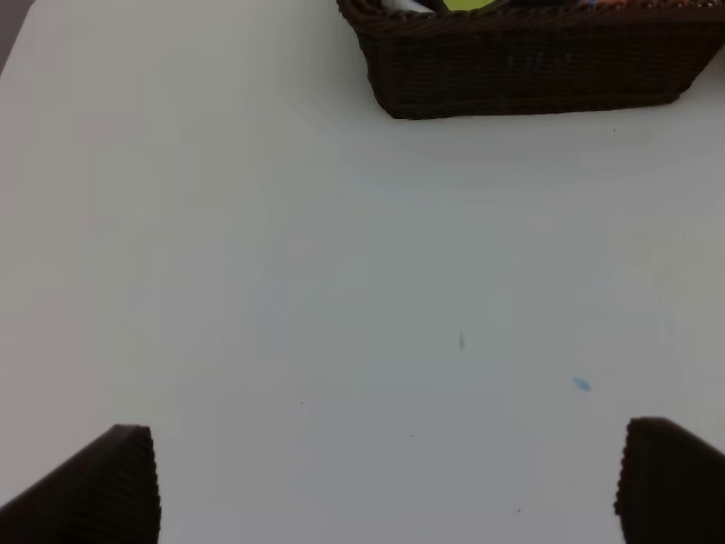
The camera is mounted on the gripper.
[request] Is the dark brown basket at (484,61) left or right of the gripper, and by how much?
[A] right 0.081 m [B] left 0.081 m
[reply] [A]
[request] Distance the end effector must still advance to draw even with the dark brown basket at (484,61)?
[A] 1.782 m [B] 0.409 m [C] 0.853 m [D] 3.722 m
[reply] [B]
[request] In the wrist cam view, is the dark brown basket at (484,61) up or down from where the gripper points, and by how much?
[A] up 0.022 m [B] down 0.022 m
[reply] [A]
